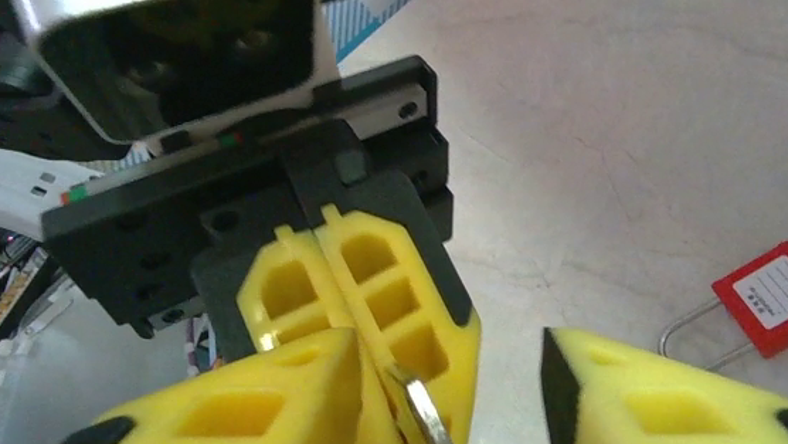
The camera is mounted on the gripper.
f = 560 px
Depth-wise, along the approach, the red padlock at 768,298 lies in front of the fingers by 14 centimetres.
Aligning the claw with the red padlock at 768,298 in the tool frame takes 16 centimetres to the right and 11 centimetres down.
